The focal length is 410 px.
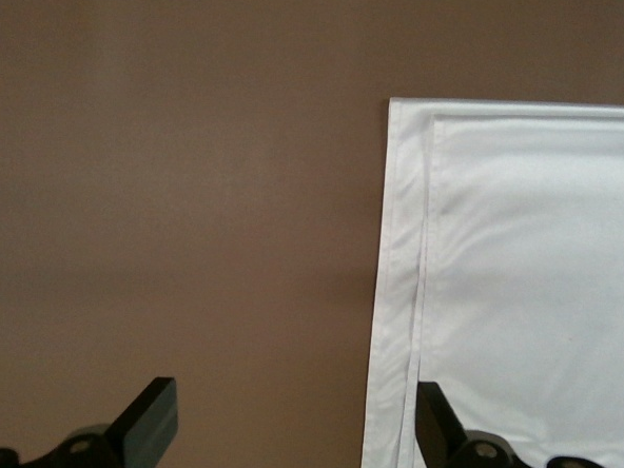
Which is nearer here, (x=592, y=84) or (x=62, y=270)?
(x=592, y=84)

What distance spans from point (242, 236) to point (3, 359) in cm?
30.9

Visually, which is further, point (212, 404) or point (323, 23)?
point (212, 404)

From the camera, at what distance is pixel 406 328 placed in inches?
17.19

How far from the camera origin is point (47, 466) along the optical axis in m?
0.102

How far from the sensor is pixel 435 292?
430 millimetres

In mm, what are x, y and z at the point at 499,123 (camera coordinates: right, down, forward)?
(188, -111, 406)

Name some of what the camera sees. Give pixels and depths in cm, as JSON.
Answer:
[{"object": "layered cloth", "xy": [540, 285], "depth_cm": 42.4}]

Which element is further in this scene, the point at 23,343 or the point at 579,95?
the point at 23,343

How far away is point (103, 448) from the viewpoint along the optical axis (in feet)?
0.347

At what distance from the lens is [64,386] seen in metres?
0.463

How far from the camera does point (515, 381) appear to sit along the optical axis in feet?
1.429

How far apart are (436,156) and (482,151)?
4.6 cm

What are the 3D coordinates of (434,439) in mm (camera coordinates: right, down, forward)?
(37, 62, 120)

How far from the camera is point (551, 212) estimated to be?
1.363ft

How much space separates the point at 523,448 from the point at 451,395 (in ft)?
0.340

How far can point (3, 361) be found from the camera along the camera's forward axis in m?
0.463

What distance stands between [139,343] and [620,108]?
560 millimetres
